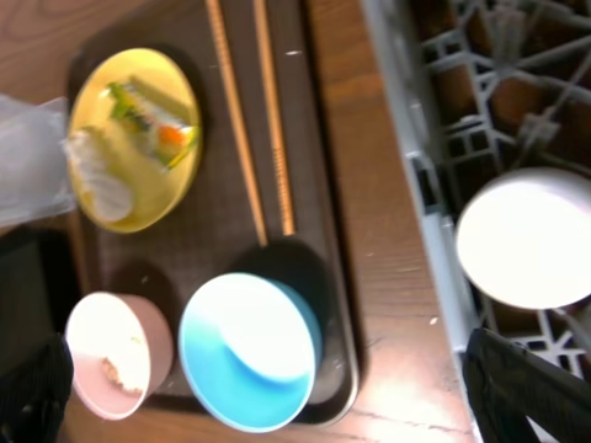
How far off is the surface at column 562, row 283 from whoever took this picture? 17.2 centimetres
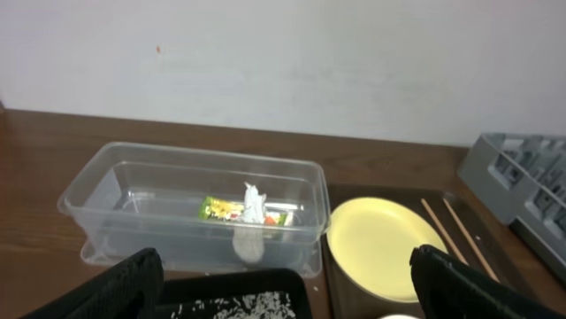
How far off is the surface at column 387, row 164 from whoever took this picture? 63.6 centimetres
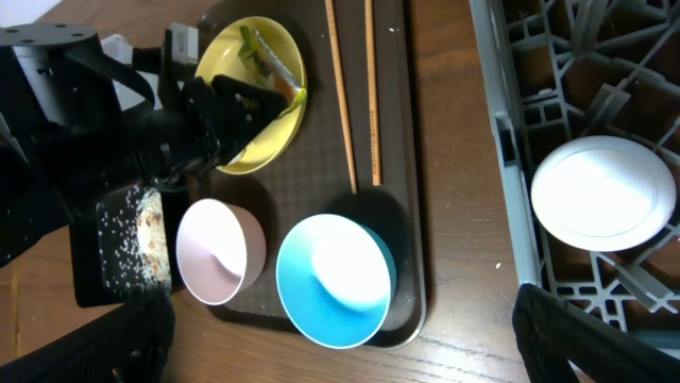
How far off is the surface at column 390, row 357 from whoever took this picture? 32.7 centimetres
